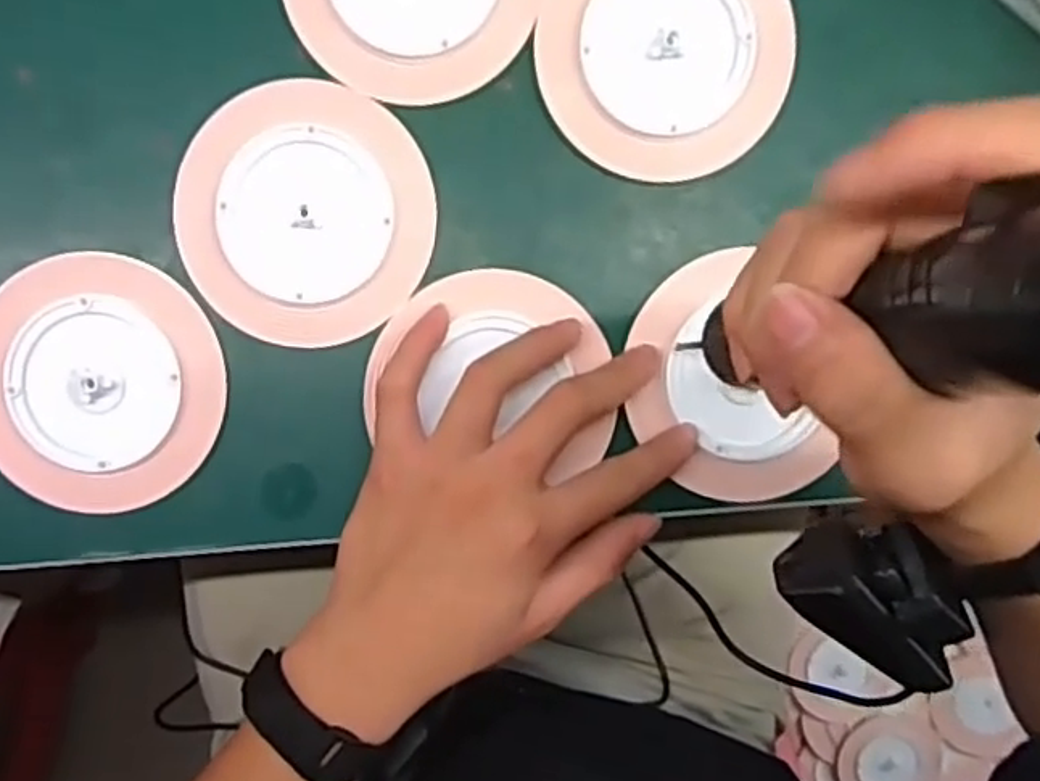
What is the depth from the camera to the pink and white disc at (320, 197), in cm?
38.1
